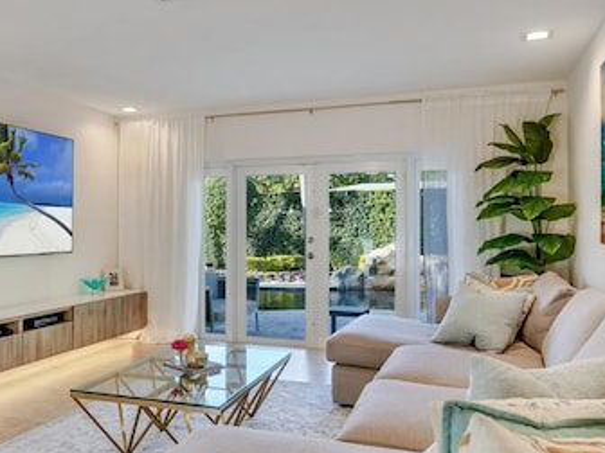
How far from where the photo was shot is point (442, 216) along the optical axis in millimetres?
4996

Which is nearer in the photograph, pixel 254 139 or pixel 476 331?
pixel 476 331

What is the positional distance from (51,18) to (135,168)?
2812mm

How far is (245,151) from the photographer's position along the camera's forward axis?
5.58 m

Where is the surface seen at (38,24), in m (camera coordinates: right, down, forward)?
(-1.60, -1.22, 3.12)

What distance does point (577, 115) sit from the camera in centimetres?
428

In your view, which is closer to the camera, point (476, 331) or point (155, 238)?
point (476, 331)

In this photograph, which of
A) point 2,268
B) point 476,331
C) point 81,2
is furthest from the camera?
point 2,268

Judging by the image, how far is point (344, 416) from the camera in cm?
352

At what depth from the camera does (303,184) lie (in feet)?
18.2

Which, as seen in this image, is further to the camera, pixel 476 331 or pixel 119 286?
pixel 119 286

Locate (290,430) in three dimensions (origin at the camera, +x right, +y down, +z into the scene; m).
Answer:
(-0.08, 1.17, 3.21)

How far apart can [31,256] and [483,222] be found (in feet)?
12.9

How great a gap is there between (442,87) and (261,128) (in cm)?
176

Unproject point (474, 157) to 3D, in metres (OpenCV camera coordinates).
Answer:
(1.45, -0.60, 4.88)

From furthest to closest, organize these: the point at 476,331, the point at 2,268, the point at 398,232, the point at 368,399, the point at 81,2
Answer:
the point at 398,232 > the point at 2,268 > the point at 476,331 > the point at 81,2 > the point at 368,399

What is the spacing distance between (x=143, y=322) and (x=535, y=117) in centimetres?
416

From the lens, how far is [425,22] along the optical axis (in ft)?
10.9

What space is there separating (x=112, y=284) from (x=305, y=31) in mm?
3552

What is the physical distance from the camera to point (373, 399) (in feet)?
7.68

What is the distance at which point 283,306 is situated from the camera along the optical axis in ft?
18.5

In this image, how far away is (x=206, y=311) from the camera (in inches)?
227

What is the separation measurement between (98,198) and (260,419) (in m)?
3.24
